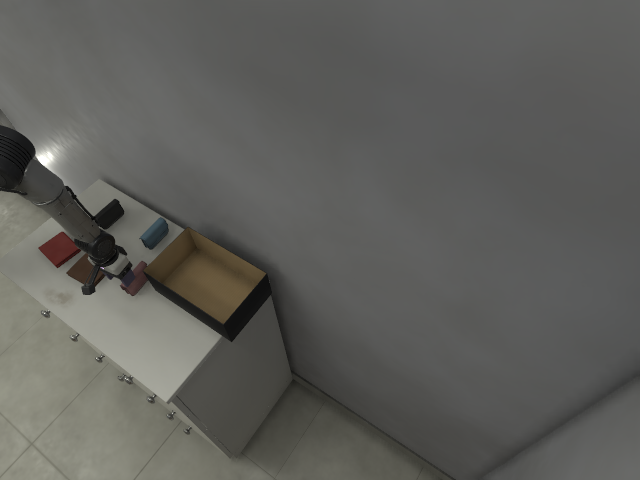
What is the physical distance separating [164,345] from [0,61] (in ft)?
3.46

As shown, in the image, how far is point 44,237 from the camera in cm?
157.2

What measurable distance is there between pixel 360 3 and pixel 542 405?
92.5 centimetres

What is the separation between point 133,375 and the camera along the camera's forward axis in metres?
1.28

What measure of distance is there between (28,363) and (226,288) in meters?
1.54

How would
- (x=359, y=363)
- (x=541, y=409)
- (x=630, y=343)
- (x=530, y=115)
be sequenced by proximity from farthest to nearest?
1. (x=359, y=363)
2. (x=541, y=409)
3. (x=630, y=343)
4. (x=530, y=115)

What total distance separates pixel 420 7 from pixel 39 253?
147.3 centimetres

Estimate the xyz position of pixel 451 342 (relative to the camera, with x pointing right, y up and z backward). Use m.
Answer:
(0.305, -0.238, -1.078)

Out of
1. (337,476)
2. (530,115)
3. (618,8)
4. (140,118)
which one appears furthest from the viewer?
(337,476)

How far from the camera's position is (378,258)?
1.00m

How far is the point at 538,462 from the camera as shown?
108.2 centimetres

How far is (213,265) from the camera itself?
58.08 inches

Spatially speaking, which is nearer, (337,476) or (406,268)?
(406,268)

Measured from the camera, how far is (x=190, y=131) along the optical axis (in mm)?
1083

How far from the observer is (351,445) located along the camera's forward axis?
2.04m

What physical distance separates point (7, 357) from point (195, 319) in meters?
1.59

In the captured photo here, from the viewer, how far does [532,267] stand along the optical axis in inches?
29.32

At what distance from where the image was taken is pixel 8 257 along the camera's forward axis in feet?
5.02

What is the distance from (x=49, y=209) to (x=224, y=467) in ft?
4.77

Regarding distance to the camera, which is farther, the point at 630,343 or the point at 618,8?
the point at 630,343

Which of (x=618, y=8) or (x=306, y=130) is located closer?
(x=618, y=8)

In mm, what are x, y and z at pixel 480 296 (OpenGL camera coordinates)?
(305, -107, -883)

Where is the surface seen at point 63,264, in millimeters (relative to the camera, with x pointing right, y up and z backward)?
(-831, -79, -1505)
